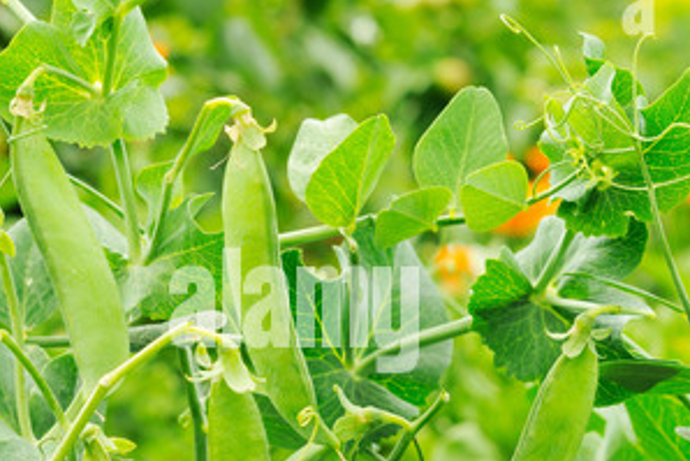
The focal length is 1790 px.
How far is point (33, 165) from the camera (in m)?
0.40
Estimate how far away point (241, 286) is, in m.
0.40
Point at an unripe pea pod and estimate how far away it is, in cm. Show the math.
Location: (262, 274)
Endpoints: (237, 116), (306, 436)
Size in pixels = √((306 - 237)² + (436 - 116)²) = 327 px
True size ≈ 7.3 cm
Depth = focal length × true size / size in pixels = 1790 × 7.3 / 327 = 40.0 cm
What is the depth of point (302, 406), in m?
0.40
